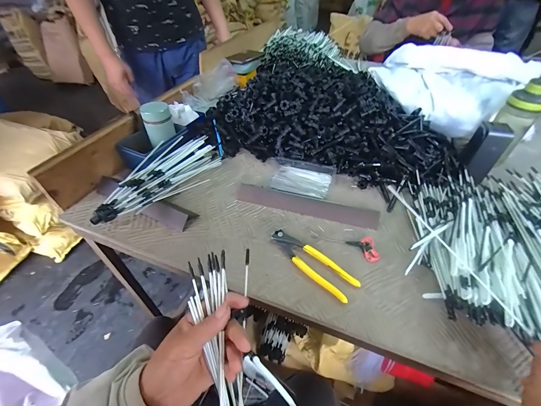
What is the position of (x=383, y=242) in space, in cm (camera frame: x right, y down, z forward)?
(20.6, 7.2, 47.1)

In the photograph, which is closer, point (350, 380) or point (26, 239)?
point (350, 380)

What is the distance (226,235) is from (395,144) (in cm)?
45.0

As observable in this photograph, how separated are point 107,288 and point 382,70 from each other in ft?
4.93

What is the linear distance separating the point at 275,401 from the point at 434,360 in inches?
13.58

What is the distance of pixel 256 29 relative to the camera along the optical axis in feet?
3.67

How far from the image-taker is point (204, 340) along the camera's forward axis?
0.842ft

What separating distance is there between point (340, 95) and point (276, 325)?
30.53 inches

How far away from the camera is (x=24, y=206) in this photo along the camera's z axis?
53.20 inches

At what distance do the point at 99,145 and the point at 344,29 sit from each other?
254.7 cm

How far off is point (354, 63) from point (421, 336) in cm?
121.9

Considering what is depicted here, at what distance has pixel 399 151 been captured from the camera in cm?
61.2

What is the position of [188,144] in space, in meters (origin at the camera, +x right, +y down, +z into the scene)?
(-0.189, -0.135, 0.597)

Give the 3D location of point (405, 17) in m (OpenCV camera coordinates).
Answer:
(0.601, -0.827, 1.155)

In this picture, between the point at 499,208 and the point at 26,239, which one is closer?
the point at 499,208

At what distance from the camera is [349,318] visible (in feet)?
1.23

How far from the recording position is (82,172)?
1.817 feet

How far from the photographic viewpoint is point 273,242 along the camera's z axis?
46.5 cm

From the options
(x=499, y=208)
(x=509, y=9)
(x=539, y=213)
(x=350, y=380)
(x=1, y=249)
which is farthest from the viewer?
(x=509, y=9)

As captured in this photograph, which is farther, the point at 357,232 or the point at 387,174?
the point at 387,174

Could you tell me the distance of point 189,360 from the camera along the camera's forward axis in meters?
0.24

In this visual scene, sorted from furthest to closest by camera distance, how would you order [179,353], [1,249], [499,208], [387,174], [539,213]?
[1,249], [387,174], [499,208], [539,213], [179,353]

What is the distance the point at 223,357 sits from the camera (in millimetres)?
269
